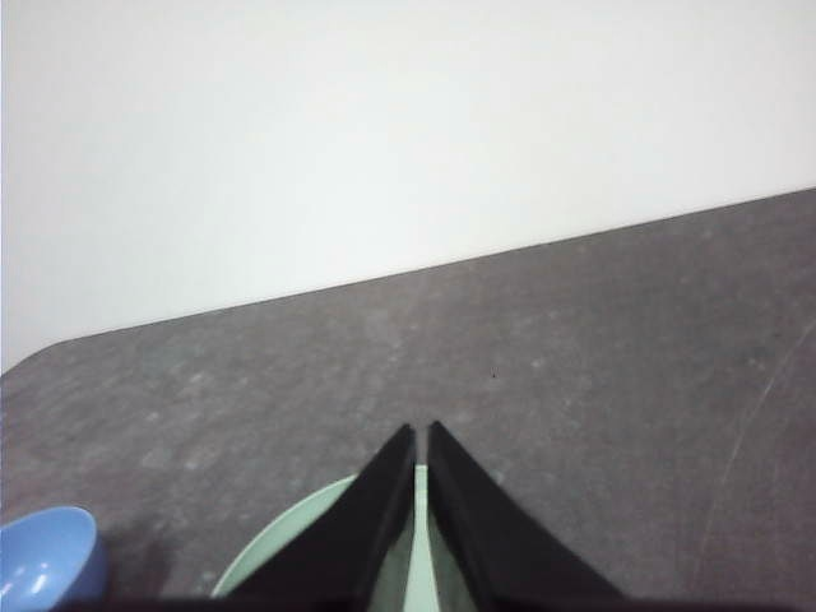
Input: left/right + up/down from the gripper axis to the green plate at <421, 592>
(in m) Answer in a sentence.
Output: The gripper should go 0.001 metres to the right and 0.207 metres down.
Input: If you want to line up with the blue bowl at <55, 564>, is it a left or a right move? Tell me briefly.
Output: The blue bowl at <55, 564> lies to the gripper's left.
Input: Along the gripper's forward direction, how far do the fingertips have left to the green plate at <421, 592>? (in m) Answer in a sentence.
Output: Along the gripper's pointing direction, the green plate at <421, 592> lies ahead of the fingertips by 0.150 metres.
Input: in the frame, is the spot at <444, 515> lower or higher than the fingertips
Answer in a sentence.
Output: In the frame, the spot at <444, 515> appears lower than the fingertips.
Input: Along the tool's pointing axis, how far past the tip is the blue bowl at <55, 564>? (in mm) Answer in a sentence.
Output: The approach depth from the fingertips to the blue bowl at <55, 564> is about 229 millimetres.
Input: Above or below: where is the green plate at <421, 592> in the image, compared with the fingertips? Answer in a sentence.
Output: In the image, the green plate at <421, 592> is below the fingertips.
